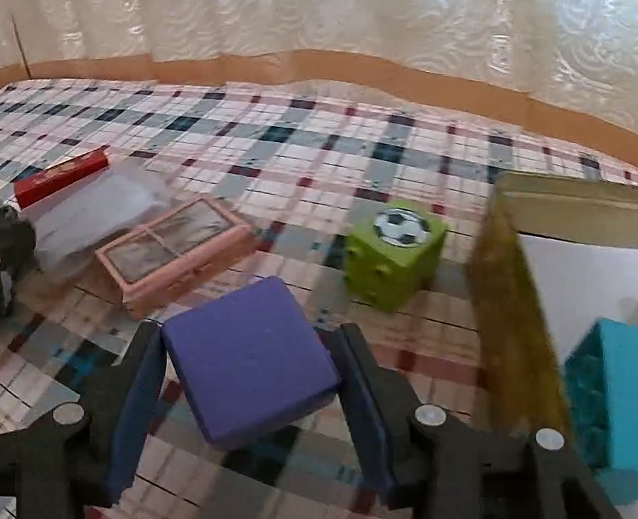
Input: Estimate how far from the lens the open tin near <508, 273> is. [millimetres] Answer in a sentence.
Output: Relative to the camera, the open tin near <508, 273> sits at a depth of 156 mm.
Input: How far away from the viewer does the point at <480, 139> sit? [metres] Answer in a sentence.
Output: Looking through the camera, the point at <480, 139> is about 0.312 m away.
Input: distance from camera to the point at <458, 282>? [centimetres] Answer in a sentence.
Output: In camera coordinates, the point at <458, 282> has a depth of 20.6 cm.
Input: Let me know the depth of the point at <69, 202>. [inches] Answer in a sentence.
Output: The point at <69, 202> has a depth from the camera of 7.9 in.
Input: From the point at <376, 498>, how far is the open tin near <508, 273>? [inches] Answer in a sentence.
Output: The direct distance between the point at <376, 498> and the open tin near <508, 273> works out to 3.8 in.
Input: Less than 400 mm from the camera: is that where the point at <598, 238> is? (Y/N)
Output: Y
